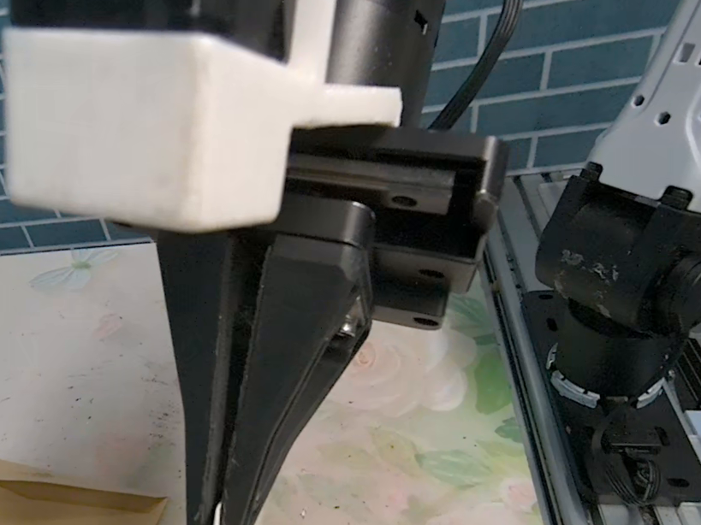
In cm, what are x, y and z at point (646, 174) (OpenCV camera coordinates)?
(15.2, -4.0, 37.4)

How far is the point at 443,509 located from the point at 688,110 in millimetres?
251

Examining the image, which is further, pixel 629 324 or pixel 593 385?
pixel 593 385

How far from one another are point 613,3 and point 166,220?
2.205 feet

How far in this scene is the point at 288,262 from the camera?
0.440 ft

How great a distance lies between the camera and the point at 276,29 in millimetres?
79

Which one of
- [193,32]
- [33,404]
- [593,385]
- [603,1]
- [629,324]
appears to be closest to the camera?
[193,32]

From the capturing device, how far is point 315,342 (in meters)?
0.136

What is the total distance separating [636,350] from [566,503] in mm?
103

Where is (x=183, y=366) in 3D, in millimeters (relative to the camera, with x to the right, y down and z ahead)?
(-43, 25, 140)

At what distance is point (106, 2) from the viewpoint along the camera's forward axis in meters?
0.063

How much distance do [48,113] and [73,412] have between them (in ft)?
1.571

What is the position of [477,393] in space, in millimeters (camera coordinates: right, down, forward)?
(93, 101, 481)

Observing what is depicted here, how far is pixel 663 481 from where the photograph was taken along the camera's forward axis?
40.4 centimetres

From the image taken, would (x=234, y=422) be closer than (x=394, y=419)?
Yes

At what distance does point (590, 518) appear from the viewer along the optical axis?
398 mm

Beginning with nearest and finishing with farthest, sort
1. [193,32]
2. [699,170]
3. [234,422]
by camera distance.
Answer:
[193,32] < [234,422] < [699,170]

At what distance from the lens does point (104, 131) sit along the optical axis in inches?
2.56

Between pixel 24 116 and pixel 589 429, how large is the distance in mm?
437

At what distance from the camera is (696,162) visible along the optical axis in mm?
360

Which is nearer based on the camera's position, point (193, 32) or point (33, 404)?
point (193, 32)

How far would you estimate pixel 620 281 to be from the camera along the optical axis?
0.377 m

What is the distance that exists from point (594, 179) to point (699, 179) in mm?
49
